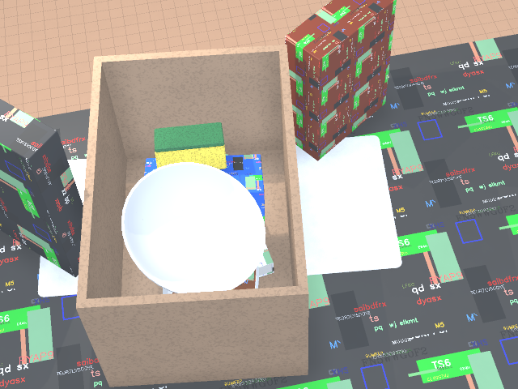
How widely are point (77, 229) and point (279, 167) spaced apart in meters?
0.326

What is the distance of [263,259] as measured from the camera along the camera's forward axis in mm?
1285

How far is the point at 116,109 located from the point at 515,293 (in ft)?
2.013

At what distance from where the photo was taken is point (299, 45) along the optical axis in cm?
125.2

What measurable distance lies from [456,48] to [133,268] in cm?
64.7

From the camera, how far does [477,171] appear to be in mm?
1398

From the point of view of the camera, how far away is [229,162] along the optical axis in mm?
1247

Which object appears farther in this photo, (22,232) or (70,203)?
(22,232)

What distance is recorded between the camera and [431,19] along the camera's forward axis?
8.937 feet

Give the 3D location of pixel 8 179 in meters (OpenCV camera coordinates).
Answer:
(-0.317, -0.019, 1.184)

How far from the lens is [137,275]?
1315mm

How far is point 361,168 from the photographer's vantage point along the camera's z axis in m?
1.409

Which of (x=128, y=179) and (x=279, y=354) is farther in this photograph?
(x=128, y=179)

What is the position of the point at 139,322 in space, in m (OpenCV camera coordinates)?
(-0.138, 0.148, 1.081)

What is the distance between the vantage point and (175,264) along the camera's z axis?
1138 mm

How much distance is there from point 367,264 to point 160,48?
5.065 ft

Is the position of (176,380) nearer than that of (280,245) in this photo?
Yes
